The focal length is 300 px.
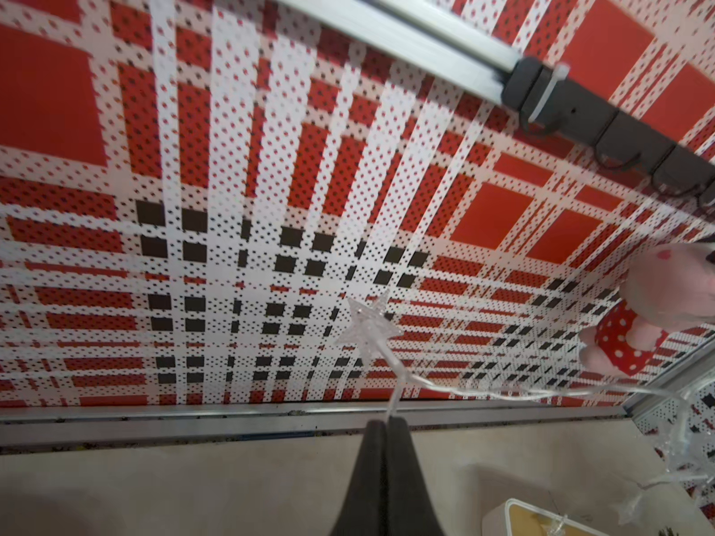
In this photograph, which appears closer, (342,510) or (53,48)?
(342,510)

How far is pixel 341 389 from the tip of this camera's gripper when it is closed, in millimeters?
430

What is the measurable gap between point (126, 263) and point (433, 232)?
0.291 m

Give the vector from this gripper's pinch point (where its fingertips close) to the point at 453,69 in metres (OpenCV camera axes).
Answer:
(0.052, -0.167, 0.089)

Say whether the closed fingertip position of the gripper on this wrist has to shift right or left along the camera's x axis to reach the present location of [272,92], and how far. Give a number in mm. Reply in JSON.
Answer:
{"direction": "left", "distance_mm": 66}

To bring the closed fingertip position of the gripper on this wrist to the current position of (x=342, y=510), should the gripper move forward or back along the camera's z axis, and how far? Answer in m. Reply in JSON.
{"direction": "back", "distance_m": 0.032}

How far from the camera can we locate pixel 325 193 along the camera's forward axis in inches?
10.64

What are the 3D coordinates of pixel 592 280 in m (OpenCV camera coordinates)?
(0.348, 0.018, 0.415)

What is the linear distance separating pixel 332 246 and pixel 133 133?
171 mm

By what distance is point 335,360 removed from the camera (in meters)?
0.452

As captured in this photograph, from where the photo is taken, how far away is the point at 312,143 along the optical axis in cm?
24.0

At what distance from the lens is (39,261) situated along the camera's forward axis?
274mm

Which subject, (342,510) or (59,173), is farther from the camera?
(59,173)

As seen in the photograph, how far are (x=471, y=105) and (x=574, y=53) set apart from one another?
83mm

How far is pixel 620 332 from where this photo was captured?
14.40 inches

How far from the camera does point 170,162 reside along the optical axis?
0.237 meters

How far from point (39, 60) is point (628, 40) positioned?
39.5 cm

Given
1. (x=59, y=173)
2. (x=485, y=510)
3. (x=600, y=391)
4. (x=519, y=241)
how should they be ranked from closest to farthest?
(x=59, y=173) → (x=519, y=241) → (x=485, y=510) → (x=600, y=391)

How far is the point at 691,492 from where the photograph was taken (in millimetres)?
589

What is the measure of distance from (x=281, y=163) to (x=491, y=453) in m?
0.526

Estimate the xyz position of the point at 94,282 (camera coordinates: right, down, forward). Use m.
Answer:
(-0.236, 0.012, 0.296)

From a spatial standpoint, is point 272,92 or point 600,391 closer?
point 272,92

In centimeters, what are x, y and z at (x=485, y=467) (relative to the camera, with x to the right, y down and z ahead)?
(20.7, 29.9, 46.9)

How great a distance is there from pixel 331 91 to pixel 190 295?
23.4 centimetres

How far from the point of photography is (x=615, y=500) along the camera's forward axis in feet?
1.617

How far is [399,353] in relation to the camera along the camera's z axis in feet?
1.539

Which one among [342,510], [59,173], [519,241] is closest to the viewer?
[342,510]
